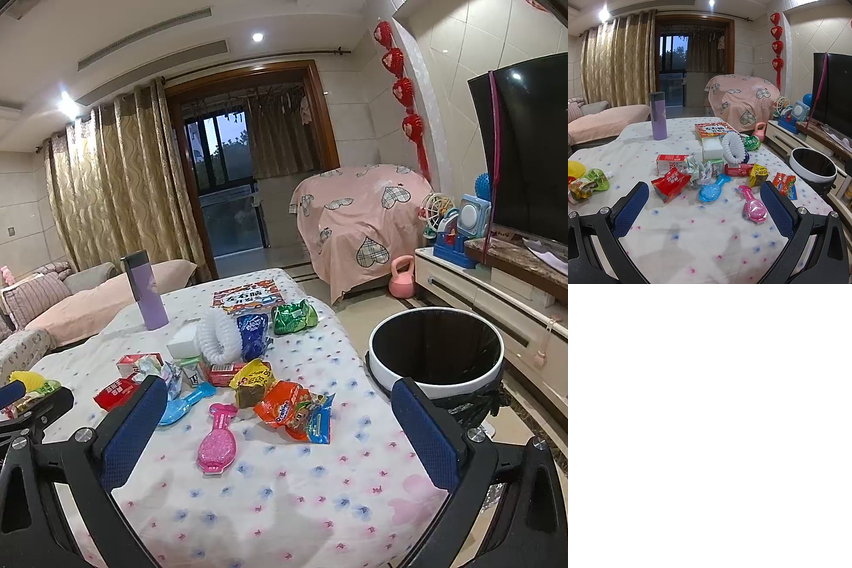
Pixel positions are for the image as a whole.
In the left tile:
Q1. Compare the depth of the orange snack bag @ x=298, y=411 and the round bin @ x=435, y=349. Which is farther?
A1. The round bin

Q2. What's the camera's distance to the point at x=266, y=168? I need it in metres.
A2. 3.553 metres

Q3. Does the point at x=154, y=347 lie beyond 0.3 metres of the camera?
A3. Yes

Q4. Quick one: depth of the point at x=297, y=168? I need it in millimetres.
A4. 3563 millimetres

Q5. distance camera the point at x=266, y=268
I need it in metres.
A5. 3.007 metres

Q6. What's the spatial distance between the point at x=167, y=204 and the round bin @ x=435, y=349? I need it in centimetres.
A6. 242.5 centimetres

